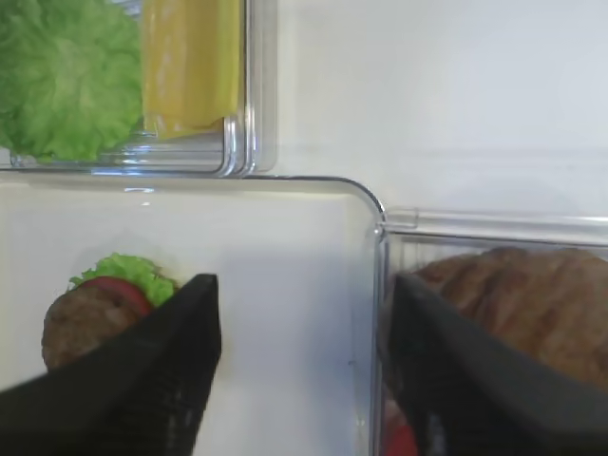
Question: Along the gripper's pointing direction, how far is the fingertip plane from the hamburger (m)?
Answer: ~0.173m.

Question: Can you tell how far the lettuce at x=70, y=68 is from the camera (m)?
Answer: ~0.325m.

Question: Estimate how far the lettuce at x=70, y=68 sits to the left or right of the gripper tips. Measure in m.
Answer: 0.162m left.

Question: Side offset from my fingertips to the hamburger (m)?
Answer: 0.135m left.

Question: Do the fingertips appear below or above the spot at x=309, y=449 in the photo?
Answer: Above.

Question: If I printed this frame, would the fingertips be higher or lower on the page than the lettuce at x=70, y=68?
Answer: Lower.

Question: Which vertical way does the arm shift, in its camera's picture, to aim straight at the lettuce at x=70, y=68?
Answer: Up.

